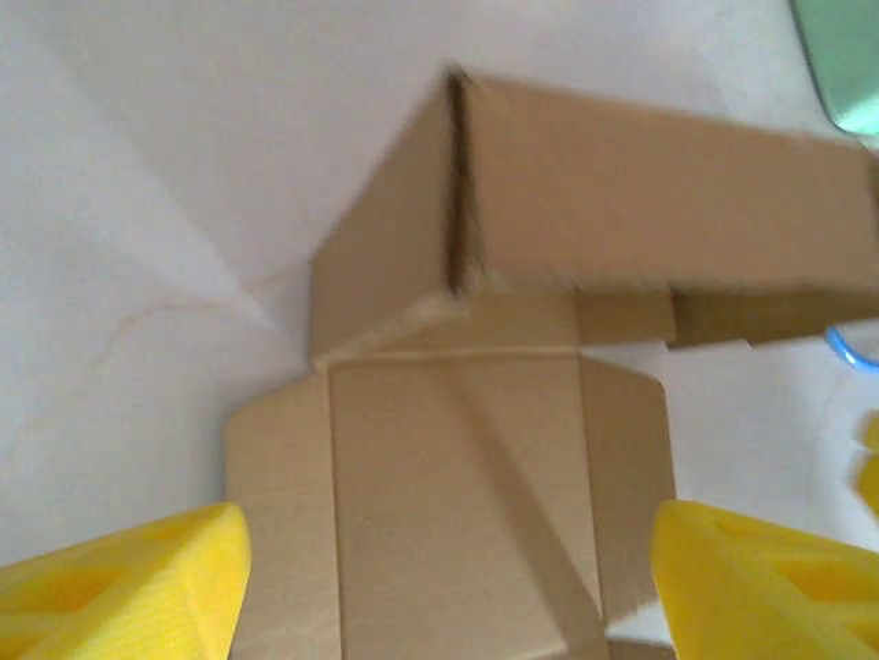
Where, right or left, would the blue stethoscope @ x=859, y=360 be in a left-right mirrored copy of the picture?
Left
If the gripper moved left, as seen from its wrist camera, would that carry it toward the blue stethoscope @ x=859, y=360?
No
